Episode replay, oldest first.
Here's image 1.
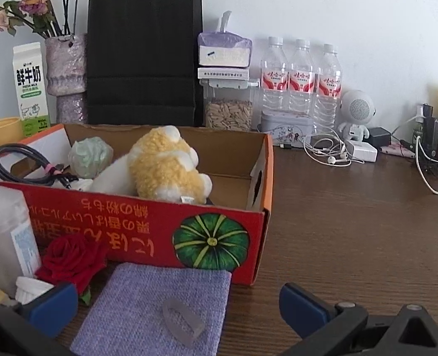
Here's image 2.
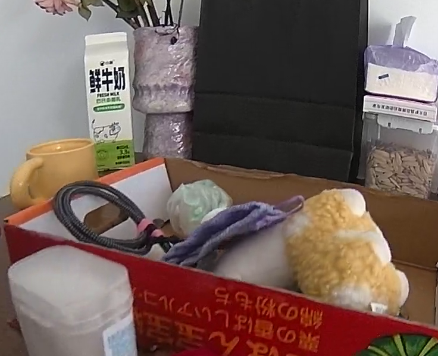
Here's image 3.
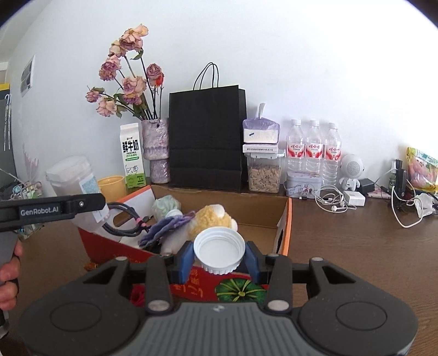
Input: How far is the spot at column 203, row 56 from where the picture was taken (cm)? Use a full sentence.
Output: The range from the camera to the spot at column 203, row 56 is 62.2 centimetres.
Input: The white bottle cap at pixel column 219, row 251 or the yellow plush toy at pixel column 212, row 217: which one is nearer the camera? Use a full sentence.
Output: Out of the white bottle cap at pixel column 219, row 251 and the yellow plush toy at pixel column 212, row 217, closest to the camera is the white bottle cap.
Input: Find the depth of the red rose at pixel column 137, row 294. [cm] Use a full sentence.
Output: The camera is separated from the red rose at pixel column 137, row 294 by 20.6 centimetres.
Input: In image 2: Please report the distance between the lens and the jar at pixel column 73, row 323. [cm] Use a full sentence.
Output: The depth of the jar at pixel column 73, row 323 is 18.2 centimetres.
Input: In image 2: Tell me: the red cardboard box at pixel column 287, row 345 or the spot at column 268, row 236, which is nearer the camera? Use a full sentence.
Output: In the comparison between the red cardboard box at pixel column 287, row 345 and the spot at column 268, row 236, the closer to the camera is the red cardboard box at pixel column 287, row 345.
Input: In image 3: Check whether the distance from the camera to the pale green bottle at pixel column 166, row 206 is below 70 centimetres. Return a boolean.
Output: true
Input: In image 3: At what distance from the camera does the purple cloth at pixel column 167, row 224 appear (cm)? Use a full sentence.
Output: The camera sees the purple cloth at pixel column 167, row 224 at a depth of 27.9 centimetres.
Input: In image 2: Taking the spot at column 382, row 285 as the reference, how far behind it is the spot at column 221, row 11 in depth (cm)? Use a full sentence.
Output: With the spot at column 382, row 285 set to zero depth, the spot at column 221, row 11 sits at 45.2 centimetres.
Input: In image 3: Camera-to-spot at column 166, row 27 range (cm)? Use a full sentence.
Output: The camera is separated from the spot at column 166, row 27 by 60.3 centimetres.
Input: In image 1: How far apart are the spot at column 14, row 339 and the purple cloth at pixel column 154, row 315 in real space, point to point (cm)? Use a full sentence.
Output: The Euclidean distance from the spot at column 14, row 339 to the purple cloth at pixel column 154, row 315 measures 15.9 centimetres.
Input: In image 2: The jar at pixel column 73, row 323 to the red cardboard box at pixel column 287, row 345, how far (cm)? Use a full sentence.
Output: A straight line from the jar at pixel column 73, row 323 to the red cardboard box at pixel column 287, row 345 would be 11.0 centimetres long.
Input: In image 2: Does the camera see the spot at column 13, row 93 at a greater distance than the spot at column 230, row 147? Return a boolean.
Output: true
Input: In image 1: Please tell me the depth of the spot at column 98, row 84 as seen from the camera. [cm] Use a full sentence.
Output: From where the picture was taken, the spot at column 98, row 84 is about 65.3 centimetres away.
